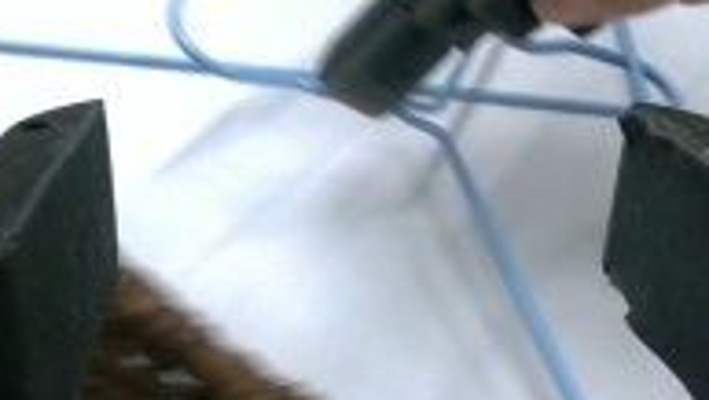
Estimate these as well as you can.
Input: Hey, which is nearer the camera, the surface at (258, 255) or the surface at (670, 163)?
Output: surface at (670, 163)
Input: Hey, which is nearer the camera, the surface at (12, 203) or the surface at (530, 361)?
Output: surface at (12, 203)
Input: Hey, which is nearer the camera, the surface at (1, 339) or the surface at (655, 280)?
Output: surface at (1, 339)
Input: Distance of the surface at (685, 89) from camera < 28 inches?
Output: Yep.
Input: How distant is the surface at (530, 361) from the surface at (685, 89) in inches? Leave out the unit.
Output: 6.5
Input: how far the surface at (1, 339) from the surface at (655, 280)
(Unit: inches) Leave out the unit.
Output: 3.1
